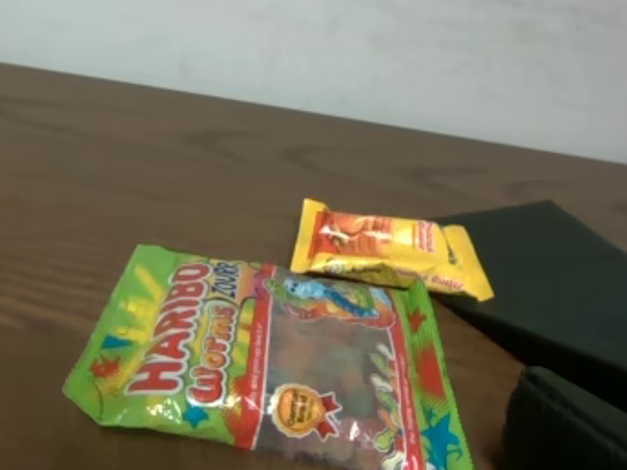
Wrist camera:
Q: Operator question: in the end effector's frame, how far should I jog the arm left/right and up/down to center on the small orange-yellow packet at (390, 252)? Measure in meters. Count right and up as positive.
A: +0.102, -0.130
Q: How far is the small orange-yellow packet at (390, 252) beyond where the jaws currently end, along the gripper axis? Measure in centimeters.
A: 25.0
